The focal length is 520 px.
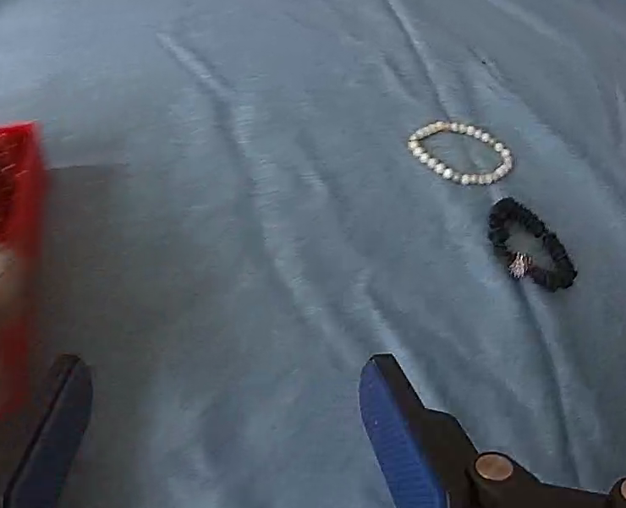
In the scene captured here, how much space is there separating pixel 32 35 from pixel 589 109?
0.437 m

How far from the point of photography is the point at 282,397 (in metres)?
0.214

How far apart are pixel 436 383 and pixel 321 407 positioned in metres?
0.054

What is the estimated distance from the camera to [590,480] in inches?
8.09

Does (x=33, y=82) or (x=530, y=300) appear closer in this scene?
(x=530, y=300)

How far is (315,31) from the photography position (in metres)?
0.363

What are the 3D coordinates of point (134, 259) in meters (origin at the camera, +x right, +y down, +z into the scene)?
(-0.086, 0.003, 0.239)

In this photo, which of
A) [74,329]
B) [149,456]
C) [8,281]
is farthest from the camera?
[74,329]

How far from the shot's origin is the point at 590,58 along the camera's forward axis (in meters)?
0.405

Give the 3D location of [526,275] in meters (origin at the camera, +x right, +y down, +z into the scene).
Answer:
(0.117, 0.013, 0.266)

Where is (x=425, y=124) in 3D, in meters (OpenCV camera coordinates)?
(0.074, -0.081, 0.321)

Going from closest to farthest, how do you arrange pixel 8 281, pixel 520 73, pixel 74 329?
pixel 8 281
pixel 74 329
pixel 520 73

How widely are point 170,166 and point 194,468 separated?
16.1 centimetres

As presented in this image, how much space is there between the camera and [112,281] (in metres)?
0.231

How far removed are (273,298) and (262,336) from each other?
2.0cm

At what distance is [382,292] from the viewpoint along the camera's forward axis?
0.823 feet

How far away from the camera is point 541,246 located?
28.2 cm

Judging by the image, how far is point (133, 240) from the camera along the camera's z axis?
0.805ft

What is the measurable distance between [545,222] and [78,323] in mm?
262

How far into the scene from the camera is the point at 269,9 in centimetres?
37.3

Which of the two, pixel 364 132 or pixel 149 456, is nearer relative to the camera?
pixel 149 456

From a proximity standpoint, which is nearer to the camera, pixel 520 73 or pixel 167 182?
pixel 167 182

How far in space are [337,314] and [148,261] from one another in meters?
0.093
